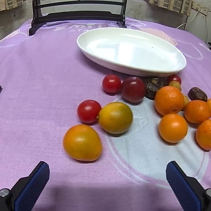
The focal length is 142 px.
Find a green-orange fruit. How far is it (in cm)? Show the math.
Position in the image: (115, 117)
Edge pixels: (98, 118), (133, 118)
Apparent size = 133 - 98 = 35 px
Actual size: about 4.1 cm
Distance from the camera = focal length * actual size / apparent size = 142 * 4.1 / 35 = 16.6 cm
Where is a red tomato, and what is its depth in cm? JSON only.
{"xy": [88, 111], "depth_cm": 16.7}
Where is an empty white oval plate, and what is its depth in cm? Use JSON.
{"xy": [132, 51], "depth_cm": 31.3}
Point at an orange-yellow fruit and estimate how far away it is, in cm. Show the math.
Position in the image: (82, 142)
Edge pixels: (62, 143), (101, 143)
Apparent size = 101 - 62 = 39 px
Actual size: about 3.9 cm
Distance from the camera = focal length * actual size / apparent size = 142 * 3.9 / 39 = 14.2 cm
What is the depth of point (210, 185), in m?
0.139
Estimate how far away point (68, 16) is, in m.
0.418
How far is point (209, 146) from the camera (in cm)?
15.8
